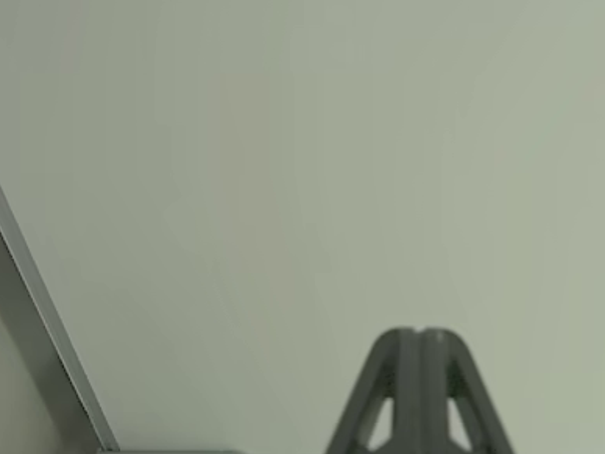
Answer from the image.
Along the optical axis, what's the offset from the spot at pixel <515, 17> to the spot at pixel <462, 270>? Roughly is fine. Reply in plain English.
How much farther the spot at pixel <462, 270> is than the spot at pixel <515, 17> from the camera: 11 centimeters.
Figure out whether the spot at pixel <17, 412> or the spot at pixel <509, 88> is nearer the camera. Reply in plain English.
Comparing the spot at pixel <509, 88> and the spot at pixel <17, 412>, the smaller distance from the camera belongs to the spot at pixel <509, 88>.
camera to the spot at pixel <434, 119> distance pls
Roughly is fine. Reply in plain English.
The z-distance from the camera to the spot at pixel <434, 119> is 64 centimeters.
What's the camera depth reading for the spot at pixel <474, 180>? Roughly is fine. Reply in plain English.
The camera sees the spot at pixel <474, 180> at a depth of 66 centimeters.
